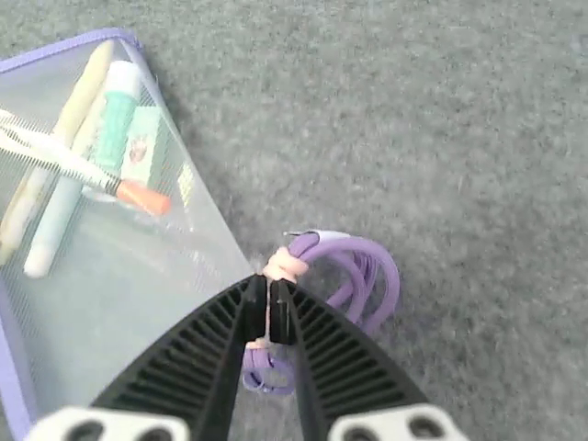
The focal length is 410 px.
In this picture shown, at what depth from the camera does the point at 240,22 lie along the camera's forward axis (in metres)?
0.291

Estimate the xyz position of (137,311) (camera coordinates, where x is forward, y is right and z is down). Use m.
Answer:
(0.206, -0.082, 0.045)

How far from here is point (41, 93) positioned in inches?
10.33

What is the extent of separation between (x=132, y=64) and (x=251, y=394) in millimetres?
203

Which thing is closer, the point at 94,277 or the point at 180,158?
the point at 94,277

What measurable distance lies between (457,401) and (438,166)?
0.126 meters

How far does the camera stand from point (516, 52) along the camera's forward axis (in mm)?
282

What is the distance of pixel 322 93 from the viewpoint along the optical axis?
26.6 centimetres

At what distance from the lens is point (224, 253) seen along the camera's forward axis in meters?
0.220

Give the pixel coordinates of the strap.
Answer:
(385, 277)

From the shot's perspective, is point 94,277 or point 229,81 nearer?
point 94,277

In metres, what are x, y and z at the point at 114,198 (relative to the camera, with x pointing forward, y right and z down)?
(0.232, -0.105, -0.012)

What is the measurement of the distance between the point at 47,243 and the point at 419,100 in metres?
0.231

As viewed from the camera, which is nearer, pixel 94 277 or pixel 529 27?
pixel 94 277

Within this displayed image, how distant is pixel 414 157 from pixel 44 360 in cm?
22.1

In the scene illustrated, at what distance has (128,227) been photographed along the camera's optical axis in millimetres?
225

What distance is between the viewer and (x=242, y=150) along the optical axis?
0.808 feet

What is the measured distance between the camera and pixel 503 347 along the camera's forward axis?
0.201 metres
